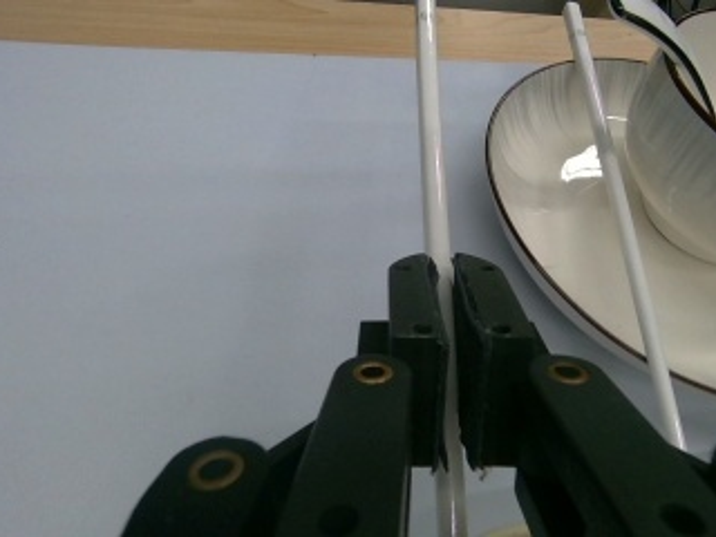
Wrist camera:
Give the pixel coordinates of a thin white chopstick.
(430, 146)
